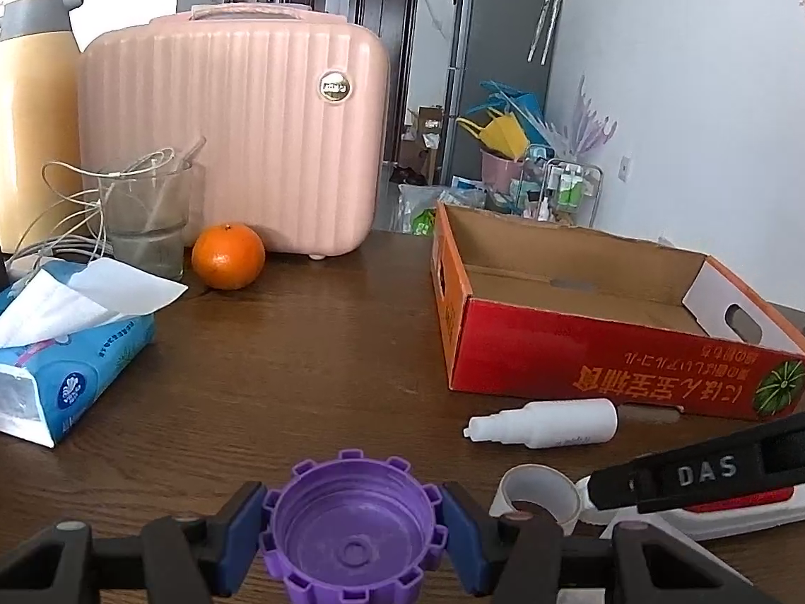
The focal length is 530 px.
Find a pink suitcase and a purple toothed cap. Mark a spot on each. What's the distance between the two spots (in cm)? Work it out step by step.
Pink suitcase: pixel (285, 92), depth ≈ 41.8 cm
Purple toothed cap: pixel (351, 535), depth ≈ 14.5 cm
Difference in the image plane ≈ 29.3 cm
Depth difference = 41.8 - 14.5 = 27.3 cm
Distance = sqrt(difference in the image plane^2 + depth difference^2) = sqrt(29.3^2 + 27.3^2) = 40.0 cm
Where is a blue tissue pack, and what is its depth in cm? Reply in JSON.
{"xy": [33, 392], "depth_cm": 24.6}
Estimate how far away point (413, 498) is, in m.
0.15
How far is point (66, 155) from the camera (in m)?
0.47
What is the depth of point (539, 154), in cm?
212.6
